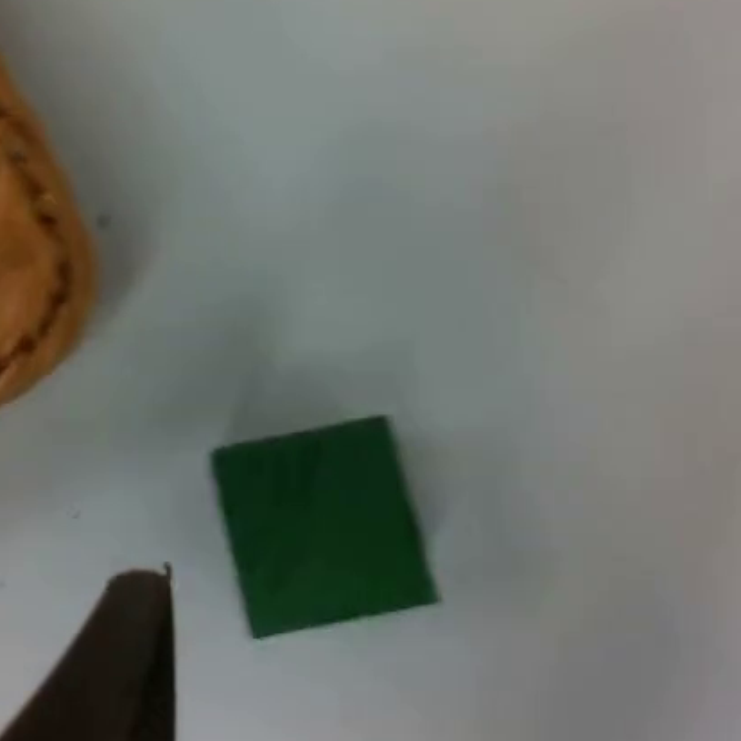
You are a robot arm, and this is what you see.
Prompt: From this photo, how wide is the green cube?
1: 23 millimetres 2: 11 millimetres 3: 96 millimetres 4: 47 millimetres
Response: 4: 47 millimetres

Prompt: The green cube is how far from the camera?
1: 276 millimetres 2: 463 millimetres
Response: 1: 276 millimetres

